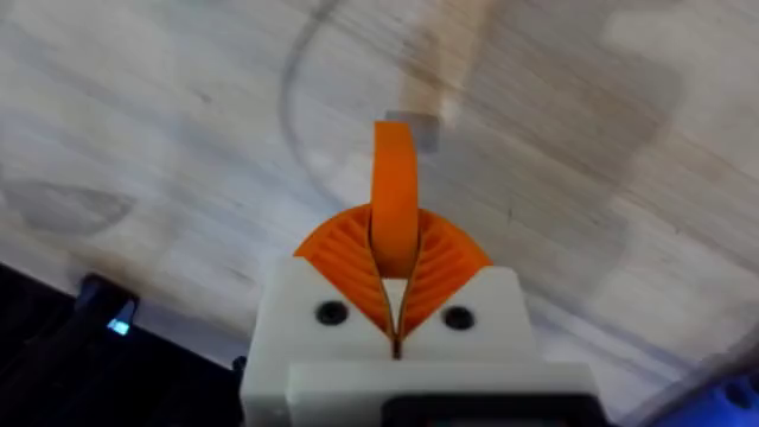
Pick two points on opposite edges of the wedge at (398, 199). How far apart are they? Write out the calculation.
Real span ≈ 2.0 cm
Endpoints: (370, 199), (418, 199)
Span in pixels = 418 − 370 = 48 px
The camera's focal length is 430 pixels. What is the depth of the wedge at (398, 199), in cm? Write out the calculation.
Depth = focal length × real span / span in pixels = 430 × 2.0 / 48 = 17.9 cm
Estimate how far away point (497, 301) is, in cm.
15.1
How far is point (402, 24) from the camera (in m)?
0.234
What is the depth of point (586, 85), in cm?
23.5
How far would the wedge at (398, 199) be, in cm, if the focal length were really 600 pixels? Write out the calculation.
Depth = focal length × real span / span in pixels = 600 × 2.0 / 48 = 25.0 cm
